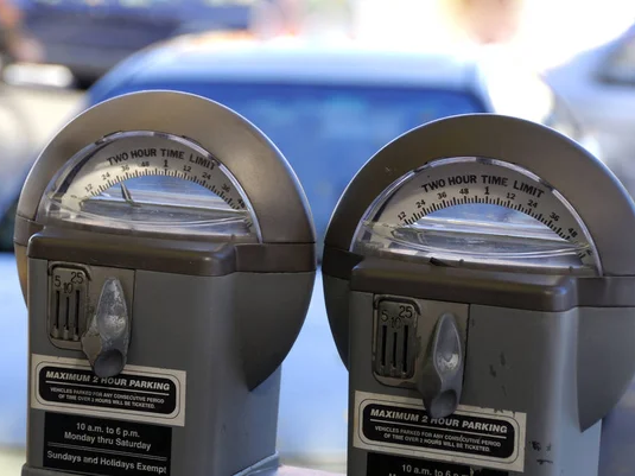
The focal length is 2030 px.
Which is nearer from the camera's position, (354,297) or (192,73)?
(354,297)

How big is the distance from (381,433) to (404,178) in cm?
36

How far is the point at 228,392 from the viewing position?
2961 mm

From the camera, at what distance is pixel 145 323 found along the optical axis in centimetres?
290

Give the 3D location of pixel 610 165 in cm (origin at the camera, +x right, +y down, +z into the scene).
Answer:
(171, -42, 1182)

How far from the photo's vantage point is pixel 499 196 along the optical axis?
9.16 ft

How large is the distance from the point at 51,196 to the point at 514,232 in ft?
2.43

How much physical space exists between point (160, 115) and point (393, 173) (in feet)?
1.30

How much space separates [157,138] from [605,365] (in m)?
0.76

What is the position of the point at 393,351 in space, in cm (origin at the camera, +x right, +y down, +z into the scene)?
(10, 15, 271)

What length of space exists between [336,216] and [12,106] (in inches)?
521

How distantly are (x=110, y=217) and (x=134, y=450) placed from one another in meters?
0.35

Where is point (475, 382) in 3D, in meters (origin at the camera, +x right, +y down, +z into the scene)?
(0.21, 0.19, 2.68)

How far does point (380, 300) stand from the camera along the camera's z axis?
2.70 meters

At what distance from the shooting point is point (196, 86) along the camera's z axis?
669 cm

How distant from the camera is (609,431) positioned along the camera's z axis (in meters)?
8.73

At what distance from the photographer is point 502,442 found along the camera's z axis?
2680 millimetres

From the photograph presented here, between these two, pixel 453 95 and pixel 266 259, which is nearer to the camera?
pixel 266 259

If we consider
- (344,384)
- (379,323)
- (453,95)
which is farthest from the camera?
(453,95)

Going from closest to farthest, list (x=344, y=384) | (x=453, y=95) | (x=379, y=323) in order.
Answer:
(x=379, y=323) → (x=344, y=384) → (x=453, y=95)

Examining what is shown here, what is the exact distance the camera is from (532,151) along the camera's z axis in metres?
2.75

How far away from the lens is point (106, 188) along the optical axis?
3091mm

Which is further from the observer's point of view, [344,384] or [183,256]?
[344,384]
